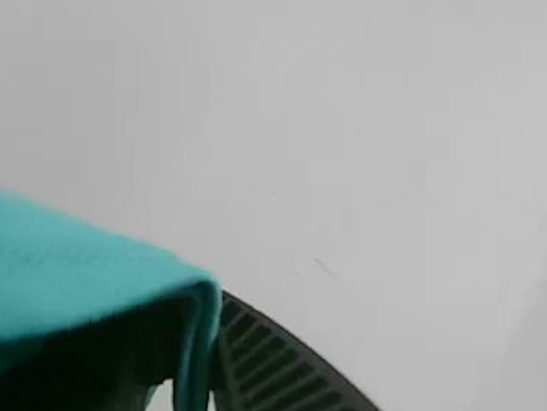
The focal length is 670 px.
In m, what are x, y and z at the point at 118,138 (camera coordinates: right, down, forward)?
(-0.118, -0.051, 0.507)

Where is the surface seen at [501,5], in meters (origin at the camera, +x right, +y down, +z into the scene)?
(0.185, -0.163, 0.554)

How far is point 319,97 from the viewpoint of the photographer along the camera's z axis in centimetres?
53.3

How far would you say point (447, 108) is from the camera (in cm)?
55.3

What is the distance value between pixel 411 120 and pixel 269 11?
0.471ft

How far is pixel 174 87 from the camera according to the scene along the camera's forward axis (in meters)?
0.511

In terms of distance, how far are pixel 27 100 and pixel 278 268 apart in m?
0.233

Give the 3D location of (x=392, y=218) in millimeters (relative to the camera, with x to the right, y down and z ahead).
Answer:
(95, 10, 552)

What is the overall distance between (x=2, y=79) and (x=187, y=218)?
0.175 meters

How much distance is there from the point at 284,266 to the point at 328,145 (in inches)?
4.03

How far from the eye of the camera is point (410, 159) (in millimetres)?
551

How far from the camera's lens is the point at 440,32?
0.547 metres

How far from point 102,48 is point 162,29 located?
48mm

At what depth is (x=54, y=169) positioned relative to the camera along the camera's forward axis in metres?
0.495

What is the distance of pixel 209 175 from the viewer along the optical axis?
0.524m

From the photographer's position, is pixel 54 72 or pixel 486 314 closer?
pixel 54 72

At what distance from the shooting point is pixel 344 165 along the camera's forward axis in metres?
0.544

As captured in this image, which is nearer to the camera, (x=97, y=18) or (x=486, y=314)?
(x=97, y=18)

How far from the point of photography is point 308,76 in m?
0.529
